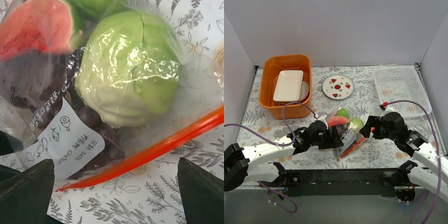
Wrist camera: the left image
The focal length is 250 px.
From the image, the width of the pale green ball seen at (127, 73) is estimated at eight centimetres.
The distance separating the red slice seen at (33, 26) and the orange zip strip seen at (167, 143) is roughly seventeen centimetres.
The z-distance from the camera to the orange zip strip seen at (167, 143) is twenty-one centimetres.
The pale green ball seen at (127, 73) has a depth from the camera of eighteen centimetres.
